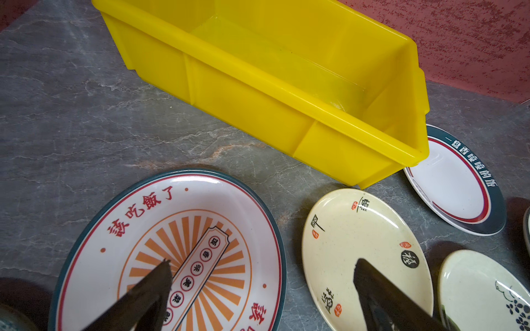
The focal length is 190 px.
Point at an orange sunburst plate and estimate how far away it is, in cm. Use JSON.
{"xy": [183, 206], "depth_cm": 19.4}
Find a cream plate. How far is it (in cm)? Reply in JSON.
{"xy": [352, 229], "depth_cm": 23.0}
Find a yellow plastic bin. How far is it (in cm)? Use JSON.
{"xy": [243, 94], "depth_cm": 20.1}
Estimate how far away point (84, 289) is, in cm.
14.4
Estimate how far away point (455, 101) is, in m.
0.438
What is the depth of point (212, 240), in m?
0.187
